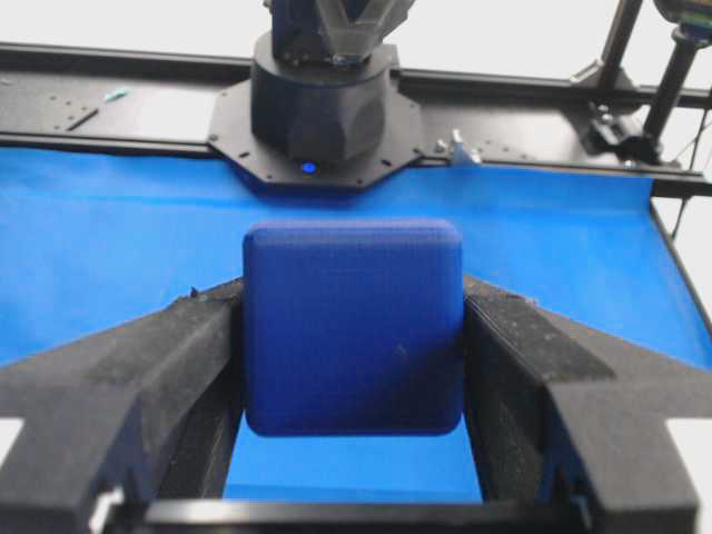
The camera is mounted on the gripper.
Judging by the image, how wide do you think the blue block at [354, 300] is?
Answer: 4 cm
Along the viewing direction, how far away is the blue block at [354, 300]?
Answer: 14 cm
